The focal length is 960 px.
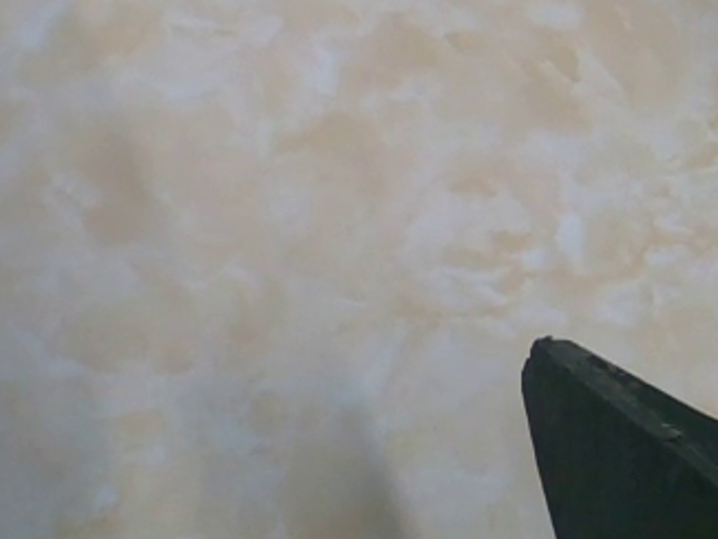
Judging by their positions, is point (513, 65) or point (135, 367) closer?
point (135, 367)

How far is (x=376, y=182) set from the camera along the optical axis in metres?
0.255

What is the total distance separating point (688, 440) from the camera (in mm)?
105

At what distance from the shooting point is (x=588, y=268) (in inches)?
9.80

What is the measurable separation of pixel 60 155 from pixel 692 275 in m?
0.167

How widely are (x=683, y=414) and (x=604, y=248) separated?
0.464ft

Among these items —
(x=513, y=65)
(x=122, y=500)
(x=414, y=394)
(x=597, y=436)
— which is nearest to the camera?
(x=597, y=436)

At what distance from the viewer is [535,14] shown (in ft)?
0.967

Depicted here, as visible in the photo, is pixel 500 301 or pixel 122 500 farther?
pixel 500 301

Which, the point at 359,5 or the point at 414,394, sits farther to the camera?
the point at 359,5

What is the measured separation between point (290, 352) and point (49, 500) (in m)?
0.064

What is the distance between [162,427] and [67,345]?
0.101 ft

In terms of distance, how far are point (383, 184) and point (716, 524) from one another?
169 mm

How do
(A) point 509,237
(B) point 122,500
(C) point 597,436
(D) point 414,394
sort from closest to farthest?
(C) point 597,436 < (B) point 122,500 < (D) point 414,394 < (A) point 509,237

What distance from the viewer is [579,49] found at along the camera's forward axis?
289 millimetres

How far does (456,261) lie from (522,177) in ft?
0.111

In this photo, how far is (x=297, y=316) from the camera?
0.762 feet

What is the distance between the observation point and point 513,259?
0.248 m

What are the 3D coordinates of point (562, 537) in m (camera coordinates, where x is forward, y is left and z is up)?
(0.140, -0.028, -0.038)

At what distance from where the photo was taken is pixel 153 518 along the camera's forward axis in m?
0.204

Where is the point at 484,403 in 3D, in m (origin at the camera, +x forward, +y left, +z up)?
(0.227, -0.029, -0.031)

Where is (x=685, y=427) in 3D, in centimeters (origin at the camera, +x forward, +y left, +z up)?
(11.0, -3.6, -1.7)

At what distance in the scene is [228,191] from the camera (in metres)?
0.248
